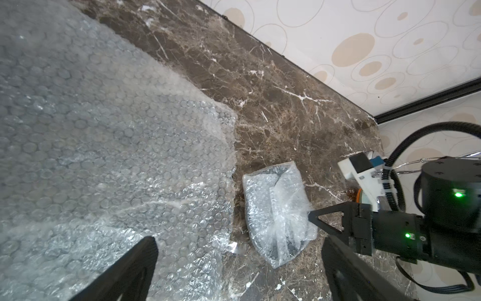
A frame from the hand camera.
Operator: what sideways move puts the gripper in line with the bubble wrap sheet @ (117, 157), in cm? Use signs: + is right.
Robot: -14.7
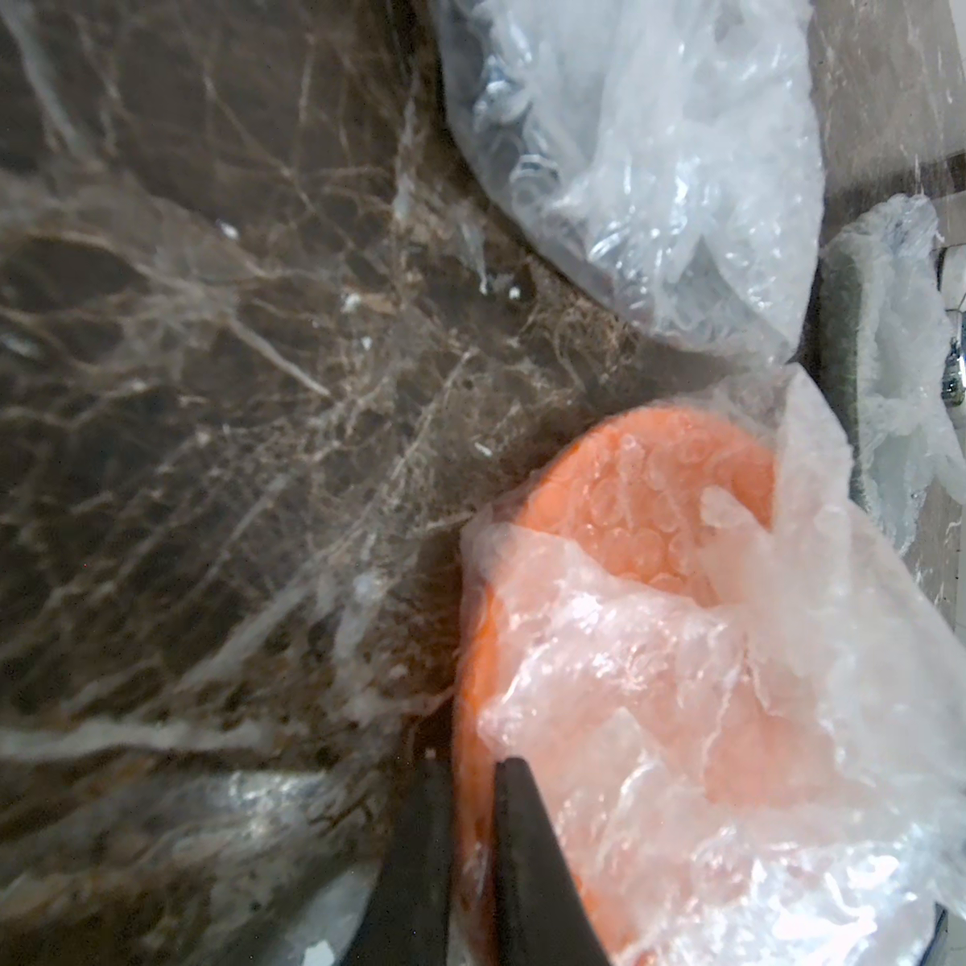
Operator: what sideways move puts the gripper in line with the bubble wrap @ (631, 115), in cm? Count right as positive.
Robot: 2.9
